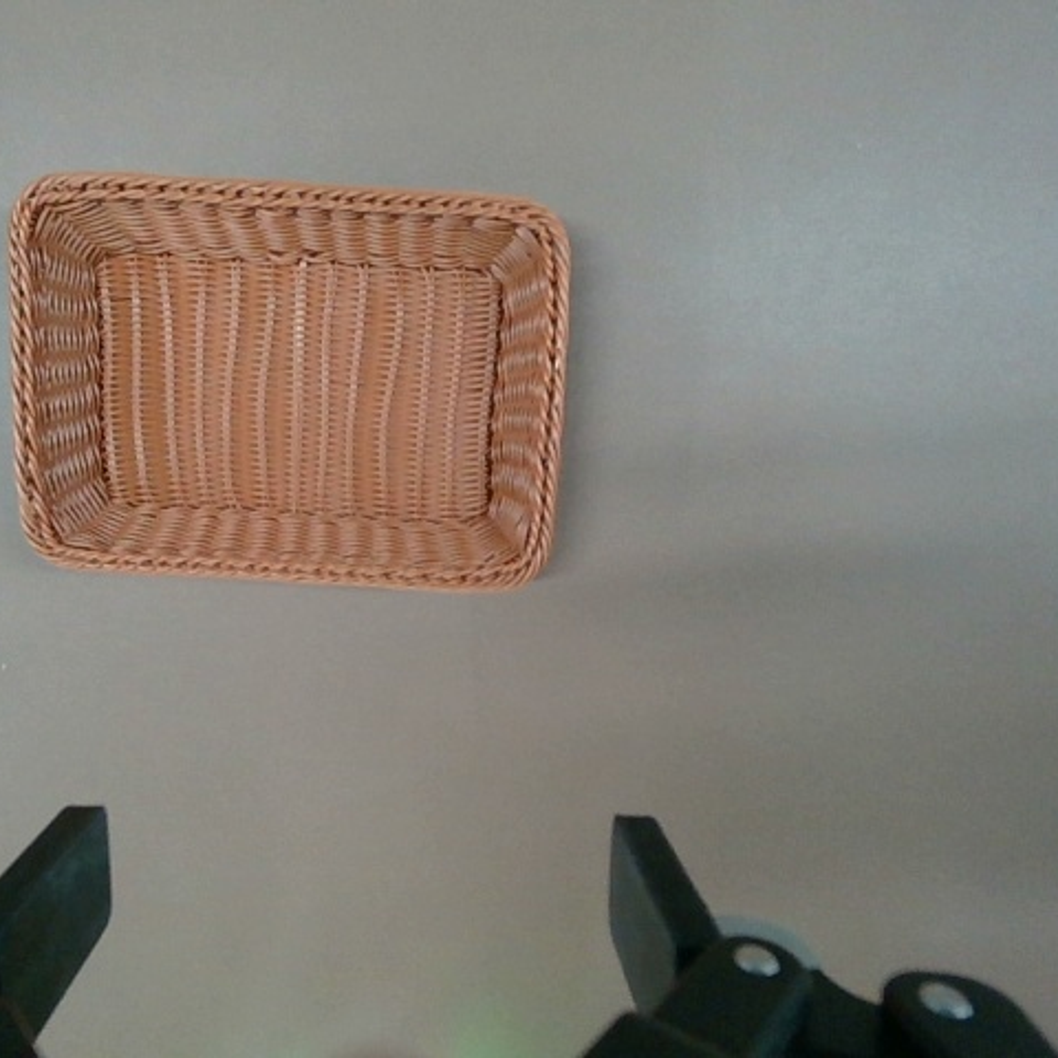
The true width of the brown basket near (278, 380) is two hundred forty-four millimetres.
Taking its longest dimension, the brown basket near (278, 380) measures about three hundred forty-five millimetres.
